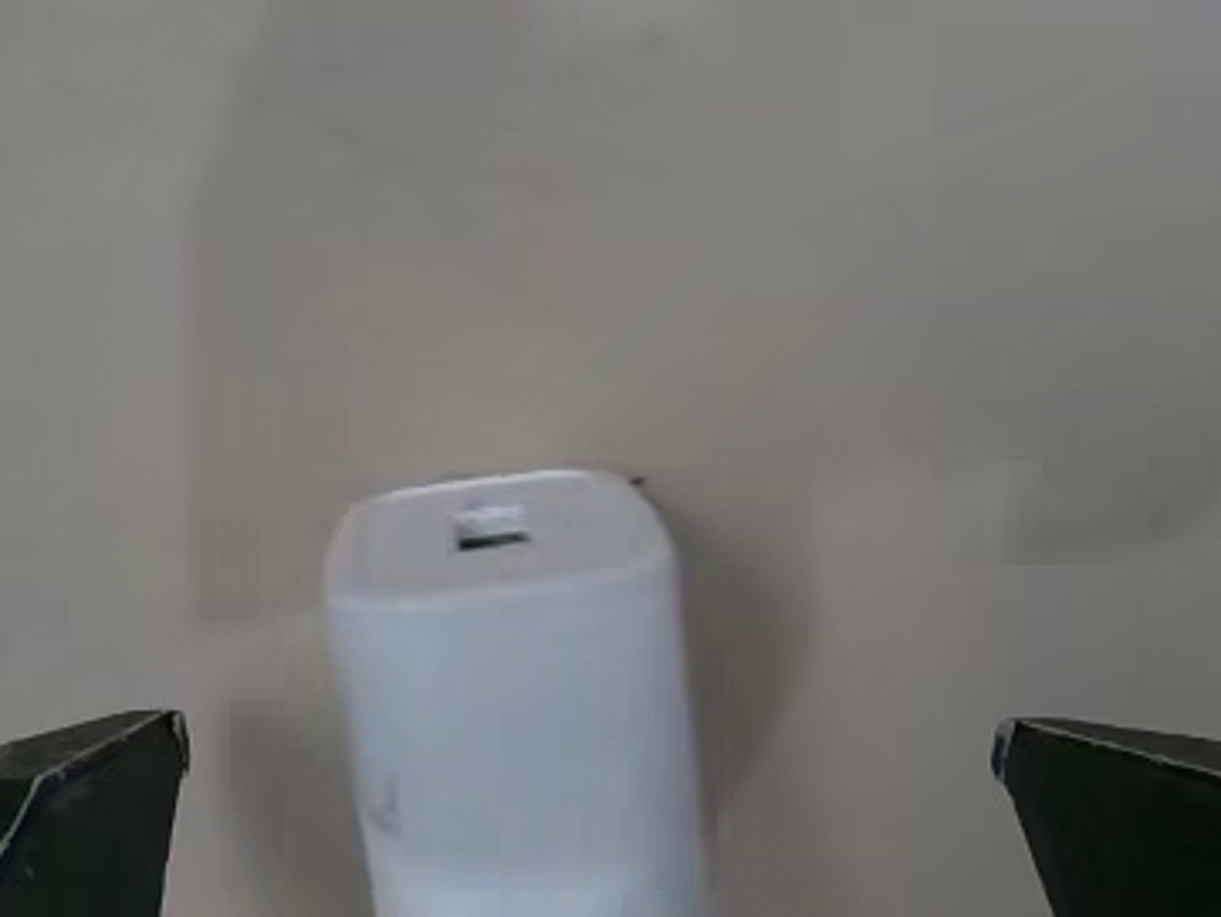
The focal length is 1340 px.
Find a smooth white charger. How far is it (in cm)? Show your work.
Position in the image: (522, 840)
Opposite edges: (370, 886), (706, 852)
Apparent size = √((706 - 370)² + (886 - 852)²) = 338 px
Real size ≈ 2.6 cm
Depth = focal length × real size / apparent size = 1340 × 2.6 / 338 = 10.3 cm
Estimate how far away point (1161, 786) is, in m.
0.08
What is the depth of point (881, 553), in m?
0.12
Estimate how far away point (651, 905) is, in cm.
10.1
